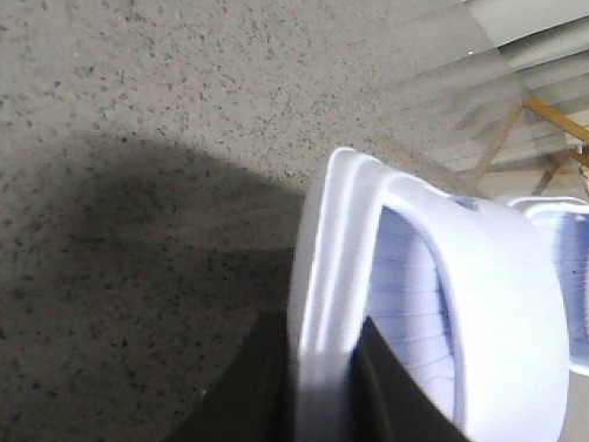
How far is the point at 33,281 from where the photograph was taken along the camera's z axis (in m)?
0.159

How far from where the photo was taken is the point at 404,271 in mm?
191

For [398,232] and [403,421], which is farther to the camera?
[398,232]

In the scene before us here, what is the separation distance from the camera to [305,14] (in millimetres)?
325

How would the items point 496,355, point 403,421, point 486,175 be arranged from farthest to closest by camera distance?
1. point 486,175
2. point 496,355
3. point 403,421

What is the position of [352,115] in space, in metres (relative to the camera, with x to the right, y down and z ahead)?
(0.036, -0.066, 0.355)

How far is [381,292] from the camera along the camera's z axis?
18.1 centimetres

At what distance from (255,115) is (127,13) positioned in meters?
0.075

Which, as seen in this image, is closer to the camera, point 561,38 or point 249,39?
point 249,39

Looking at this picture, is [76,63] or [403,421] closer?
[403,421]

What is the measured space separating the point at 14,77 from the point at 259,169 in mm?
114

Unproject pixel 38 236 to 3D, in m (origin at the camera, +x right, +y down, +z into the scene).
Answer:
(-0.070, 0.004, 0.162)

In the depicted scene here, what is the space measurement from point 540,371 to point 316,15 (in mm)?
253

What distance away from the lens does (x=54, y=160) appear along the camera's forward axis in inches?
6.73

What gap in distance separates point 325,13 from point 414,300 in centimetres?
21.9

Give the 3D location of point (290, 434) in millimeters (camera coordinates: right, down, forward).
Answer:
(-1, 33, 91)

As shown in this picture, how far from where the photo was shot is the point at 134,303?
0.607 ft

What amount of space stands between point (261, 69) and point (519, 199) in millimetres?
144

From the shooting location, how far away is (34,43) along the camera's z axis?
0.172m

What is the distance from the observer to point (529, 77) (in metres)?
0.983

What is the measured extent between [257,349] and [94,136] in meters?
0.115

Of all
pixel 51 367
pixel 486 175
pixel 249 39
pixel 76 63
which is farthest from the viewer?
pixel 486 175

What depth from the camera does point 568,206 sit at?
1.032ft
